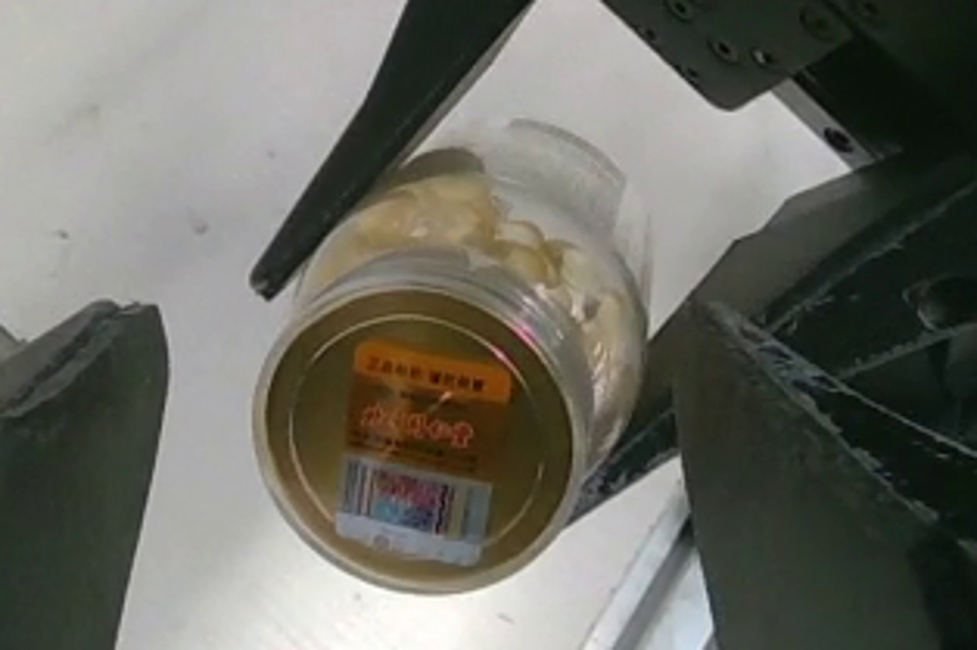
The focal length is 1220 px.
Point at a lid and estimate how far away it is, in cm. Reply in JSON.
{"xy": [421, 452], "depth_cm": 14.1}
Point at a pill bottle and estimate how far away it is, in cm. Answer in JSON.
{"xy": [449, 384], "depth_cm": 13.9}
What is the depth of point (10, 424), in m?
0.099
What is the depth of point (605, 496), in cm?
18.1
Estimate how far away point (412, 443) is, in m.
0.141
